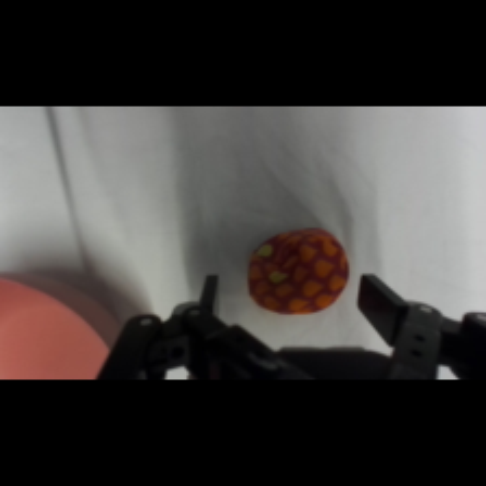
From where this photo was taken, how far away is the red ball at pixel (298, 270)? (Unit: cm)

Somewhere near 16 cm.

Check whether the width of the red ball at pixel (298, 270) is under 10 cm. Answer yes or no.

Yes.

